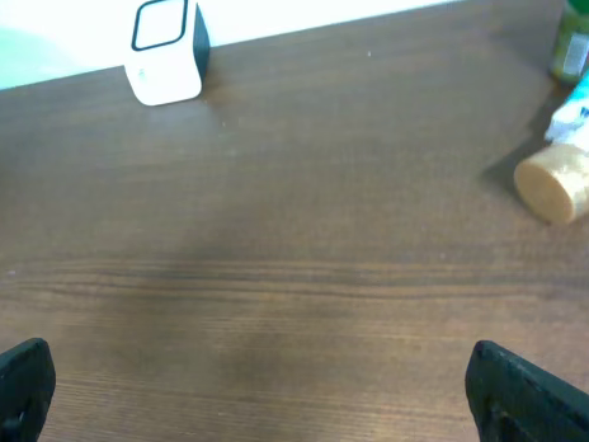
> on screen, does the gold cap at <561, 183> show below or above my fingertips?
above
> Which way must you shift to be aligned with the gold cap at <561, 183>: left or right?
right
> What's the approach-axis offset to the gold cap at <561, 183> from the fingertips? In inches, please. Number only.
6.3
